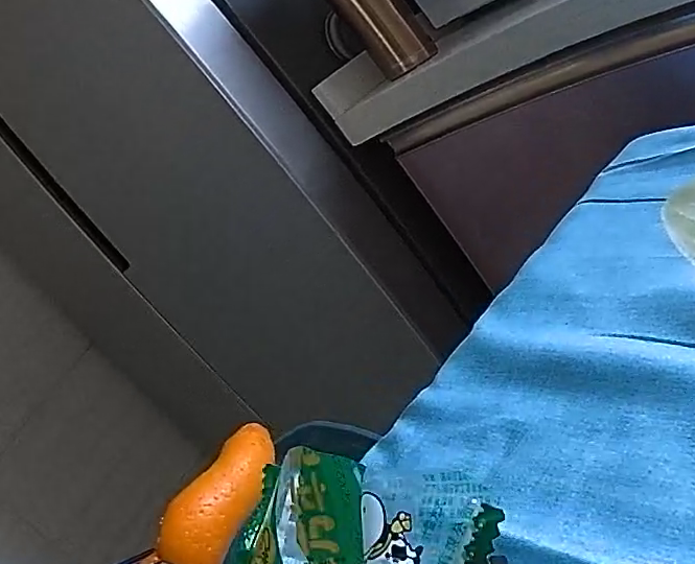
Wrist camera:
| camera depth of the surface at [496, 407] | 25 cm. |
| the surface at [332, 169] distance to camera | 74 cm. |
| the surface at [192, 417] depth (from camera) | 138 cm. |
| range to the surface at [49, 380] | 134 cm. |
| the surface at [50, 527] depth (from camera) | 125 cm. |
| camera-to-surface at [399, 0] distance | 67 cm. |
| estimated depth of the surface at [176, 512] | 19 cm. |
